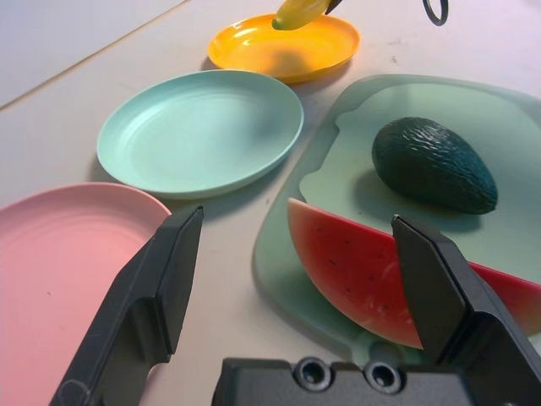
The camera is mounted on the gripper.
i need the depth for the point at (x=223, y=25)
The point at (x=223, y=25) sits about 54.3 centimetres away.
